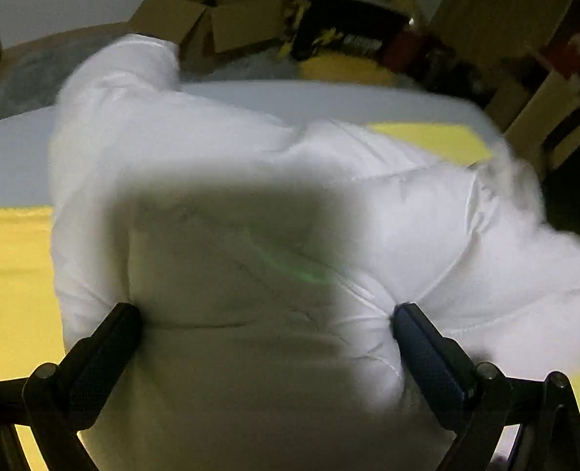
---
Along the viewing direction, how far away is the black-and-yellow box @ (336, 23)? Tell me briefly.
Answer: Approximately 1.020 metres.
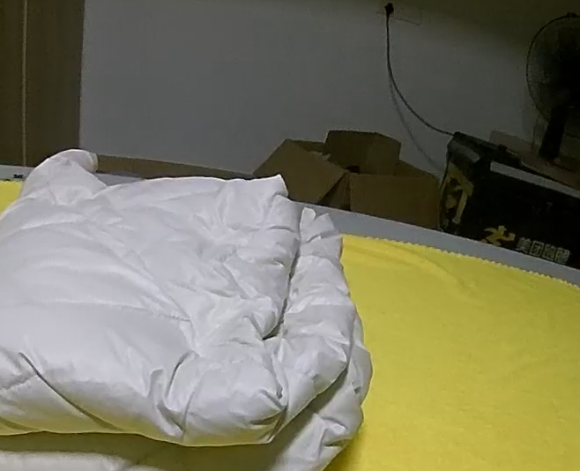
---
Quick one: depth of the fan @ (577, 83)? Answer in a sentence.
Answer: That's 1.585 metres.
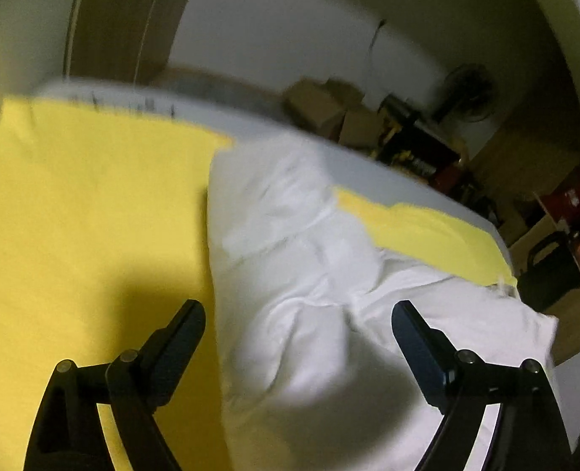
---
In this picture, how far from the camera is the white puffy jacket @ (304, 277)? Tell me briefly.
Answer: Roughly 0.154 metres.
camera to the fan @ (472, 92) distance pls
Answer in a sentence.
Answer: That's 1.133 metres.
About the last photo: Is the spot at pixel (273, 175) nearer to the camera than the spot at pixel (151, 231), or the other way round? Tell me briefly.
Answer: The spot at pixel (273, 175), by the look of it.
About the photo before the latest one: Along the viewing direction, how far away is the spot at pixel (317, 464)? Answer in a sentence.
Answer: The spot at pixel (317, 464) sits about 0.323 metres away.
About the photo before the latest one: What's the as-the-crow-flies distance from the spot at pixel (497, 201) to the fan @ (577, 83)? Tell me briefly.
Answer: ~0.510 metres
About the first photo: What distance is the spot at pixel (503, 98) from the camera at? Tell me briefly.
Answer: Roughly 1.112 metres from the viewpoint.
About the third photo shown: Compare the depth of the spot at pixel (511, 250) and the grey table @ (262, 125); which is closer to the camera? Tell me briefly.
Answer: The grey table @ (262, 125), I think.
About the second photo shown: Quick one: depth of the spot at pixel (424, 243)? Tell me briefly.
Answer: 0.840 metres or so.
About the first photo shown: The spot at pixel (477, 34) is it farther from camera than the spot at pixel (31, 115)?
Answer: yes
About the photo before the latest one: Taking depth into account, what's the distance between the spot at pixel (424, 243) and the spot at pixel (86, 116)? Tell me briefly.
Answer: ~1.562 metres
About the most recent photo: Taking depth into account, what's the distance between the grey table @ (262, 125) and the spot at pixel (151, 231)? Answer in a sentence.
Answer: I get 0.298 metres.
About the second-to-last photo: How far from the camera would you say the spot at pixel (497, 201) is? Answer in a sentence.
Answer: I'd say 1.663 metres.
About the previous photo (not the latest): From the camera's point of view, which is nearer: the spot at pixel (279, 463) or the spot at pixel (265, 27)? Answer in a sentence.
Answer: I'd say the spot at pixel (279, 463).
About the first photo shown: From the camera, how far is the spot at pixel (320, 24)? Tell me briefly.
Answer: Looks like 1.015 metres.
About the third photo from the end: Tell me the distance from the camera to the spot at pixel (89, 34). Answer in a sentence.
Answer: It's roughly 0.901 metres from the lens.
